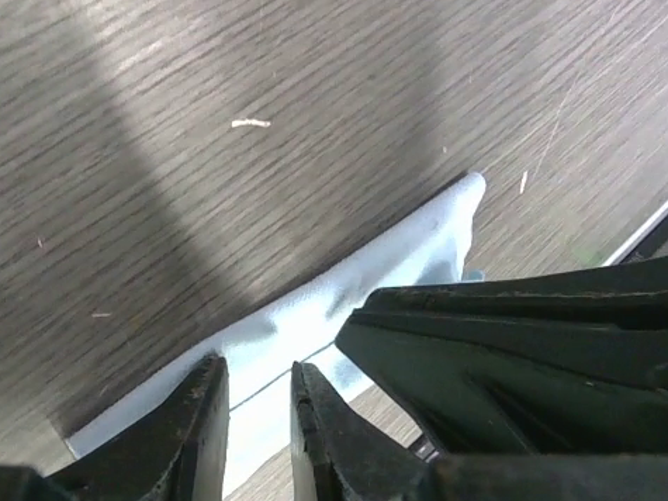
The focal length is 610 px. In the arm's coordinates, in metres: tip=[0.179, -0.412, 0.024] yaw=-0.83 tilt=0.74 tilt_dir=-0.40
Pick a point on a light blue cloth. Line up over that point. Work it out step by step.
Light blue cloth: at (284, 334)
Going straight down, the gripper lands at: (240, 356)
Error right in the picture ≈ 0.013 m
Error up in the picture ≈ 0.001 m
Picture right, in the arm's axes = (cos(yaw), sin(yaw)) = (cos(-0.83), sin(-0.83)) = (0.675, -0.738)
Picture up, in the arm's axes = (-sin(yaw), cos(yaw)) = (0.738, 0.675)
Move = error right · picture right + error up · picture up = 0.013 · (0.675, -0.738) + 0.001 · (0.738, 0.675) = (0.010, -0.009) m
New position = tip + move = (0.179, -0.412) + (0.010, -0.009) = (0.189, -0.421) m
Distance to move = √(0.010² + (-0.009)²) = 0.013 m
Lined up already (within 0.02 m)? 0.013 < 0.02, so yes
